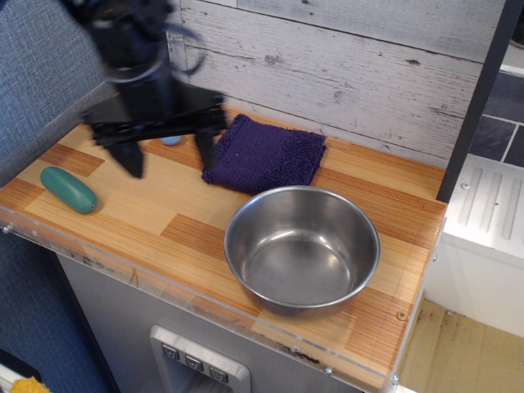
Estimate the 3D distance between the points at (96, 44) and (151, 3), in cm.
4.1
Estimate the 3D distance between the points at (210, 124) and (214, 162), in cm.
4.2
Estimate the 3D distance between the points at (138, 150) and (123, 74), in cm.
10.5
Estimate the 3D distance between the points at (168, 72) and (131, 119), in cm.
4.3
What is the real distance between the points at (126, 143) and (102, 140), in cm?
1.7
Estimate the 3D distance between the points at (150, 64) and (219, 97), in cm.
5.8
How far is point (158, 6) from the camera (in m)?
0.293
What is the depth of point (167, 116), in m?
0.343
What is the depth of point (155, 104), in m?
0.332
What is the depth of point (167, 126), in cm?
36.0
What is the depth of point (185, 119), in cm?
36.2
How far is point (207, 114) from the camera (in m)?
0.353
